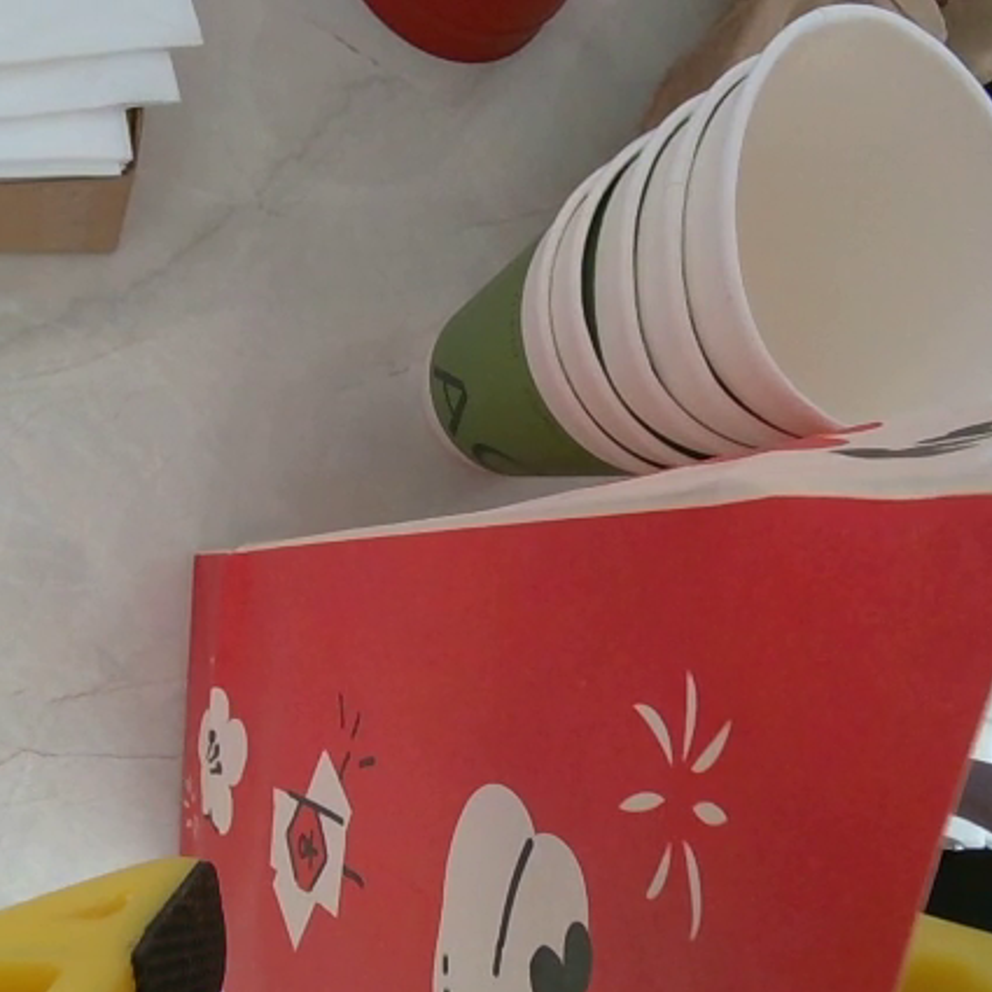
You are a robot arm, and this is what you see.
For the TCP to reach the red cup, what translation is needed in the TCP frame?
A. 1.1 centimetres right, 9.9 centimetres down, 29.7 centimetres forward B. 1.1 centimetres right, 9.9 centimetres up, 29.7 centimetres forward
Answer: B
